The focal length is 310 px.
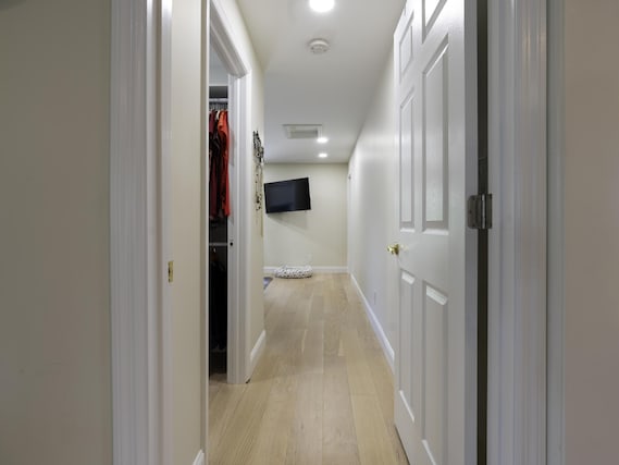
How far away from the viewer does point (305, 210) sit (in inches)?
259

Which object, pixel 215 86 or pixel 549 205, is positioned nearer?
pixel 549 205

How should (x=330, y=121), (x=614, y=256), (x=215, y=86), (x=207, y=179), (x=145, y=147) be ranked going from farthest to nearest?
(x=330, y=121) > (x=215, y=86) > (x=207, y=179) > (x=145, y=147) > (x=614, y=256)

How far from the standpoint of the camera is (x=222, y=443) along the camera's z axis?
1493mm

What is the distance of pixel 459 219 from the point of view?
0.84 metres

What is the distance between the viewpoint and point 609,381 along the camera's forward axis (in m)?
0.61

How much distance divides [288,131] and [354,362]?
10.6ft

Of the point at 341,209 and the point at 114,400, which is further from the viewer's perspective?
the point at 341,209

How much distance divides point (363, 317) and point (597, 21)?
320 centimetres

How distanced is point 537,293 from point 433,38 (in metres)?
0.89

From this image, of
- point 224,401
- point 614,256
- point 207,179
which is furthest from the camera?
point 224,401

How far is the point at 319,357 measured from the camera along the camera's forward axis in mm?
2419

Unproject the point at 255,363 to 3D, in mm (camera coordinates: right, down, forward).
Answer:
(-386, 938, 2264)

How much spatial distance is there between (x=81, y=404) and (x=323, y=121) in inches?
149

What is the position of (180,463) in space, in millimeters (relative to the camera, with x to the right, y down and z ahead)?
(-441, 790, 1091)

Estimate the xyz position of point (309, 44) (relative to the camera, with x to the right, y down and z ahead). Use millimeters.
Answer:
(4, -1366, 2269)

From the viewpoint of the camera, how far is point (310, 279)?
6.02 meters

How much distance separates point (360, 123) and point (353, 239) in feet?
6.92

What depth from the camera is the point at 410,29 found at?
134 cm

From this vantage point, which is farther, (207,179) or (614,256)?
(207,179)

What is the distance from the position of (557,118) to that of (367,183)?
309 cm

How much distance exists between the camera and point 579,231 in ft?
1.98

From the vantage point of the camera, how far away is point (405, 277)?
4.68 ft
